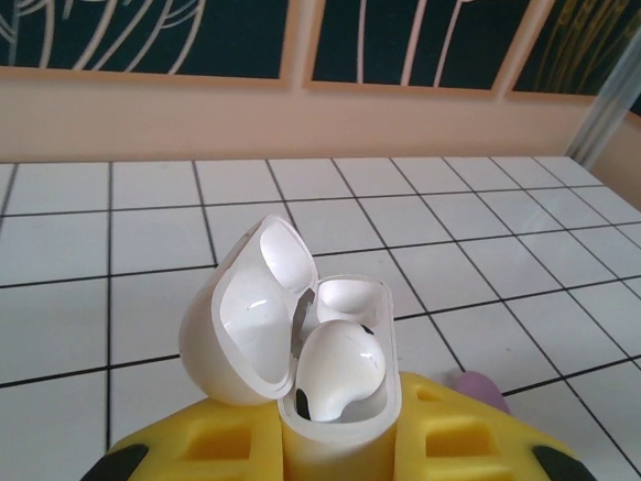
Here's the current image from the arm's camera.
estimated 3D distance, the white charging case at (334,447) to the spot at (596,468) ... 40 centimeters
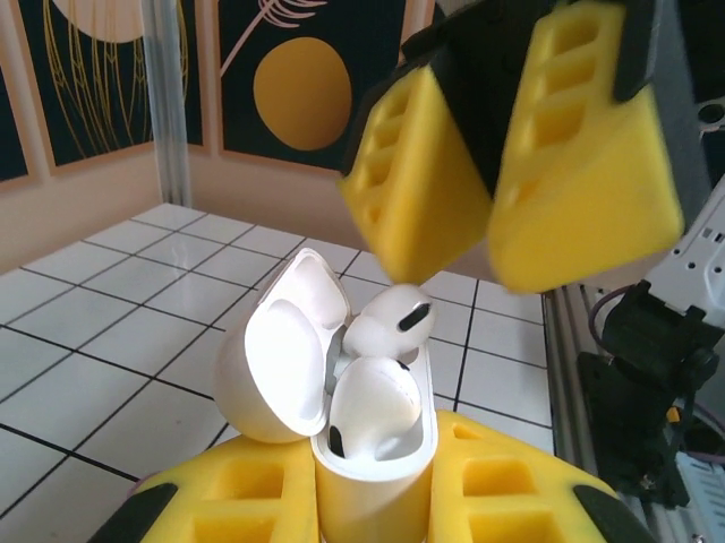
estimated 3D distance, the white charging case at (374,481) to the spot at (448,53) ... 12 centimeters
